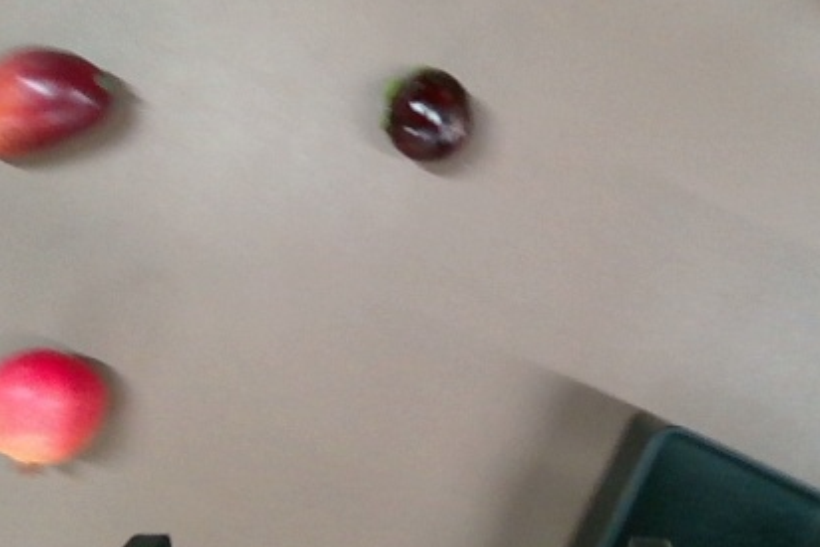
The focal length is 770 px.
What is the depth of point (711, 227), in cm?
54.2
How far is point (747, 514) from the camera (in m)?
0.549
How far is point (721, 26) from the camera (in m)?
0.537
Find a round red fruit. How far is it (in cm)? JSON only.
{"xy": [42, 408], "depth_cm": 50.9}
